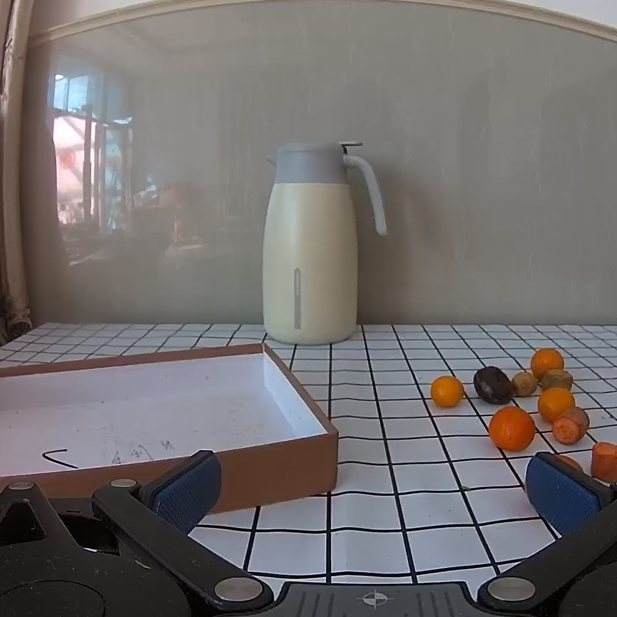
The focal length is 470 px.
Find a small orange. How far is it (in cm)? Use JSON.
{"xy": [512, 425], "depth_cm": 36.3}
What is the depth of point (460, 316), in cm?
77.5
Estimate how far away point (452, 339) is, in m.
0.670
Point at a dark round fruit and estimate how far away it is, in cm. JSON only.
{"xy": [491, 384], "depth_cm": 45.5}
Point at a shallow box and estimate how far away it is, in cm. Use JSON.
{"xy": [76, 425], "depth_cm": 36.2}
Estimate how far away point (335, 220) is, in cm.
59.7
